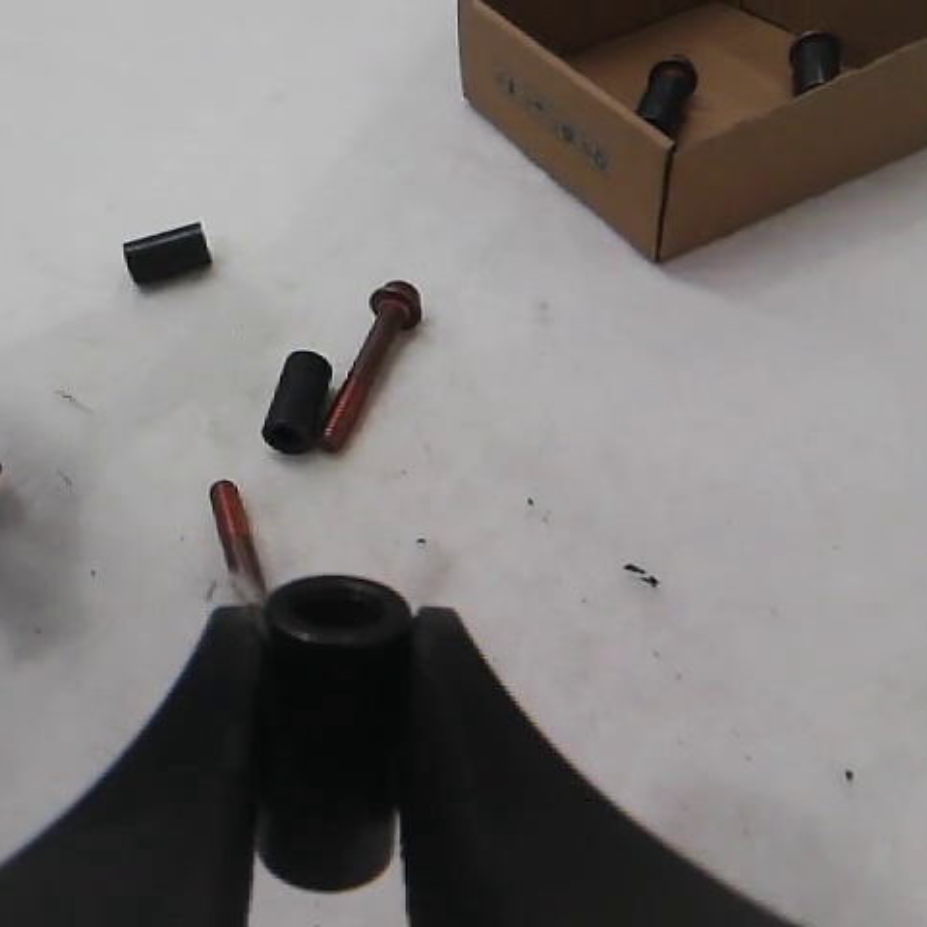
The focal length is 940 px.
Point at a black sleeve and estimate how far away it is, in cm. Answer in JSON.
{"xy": [335, 744], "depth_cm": 10.5}
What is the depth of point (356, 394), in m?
0.327
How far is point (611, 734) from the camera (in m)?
0.244
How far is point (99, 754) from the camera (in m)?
0.261
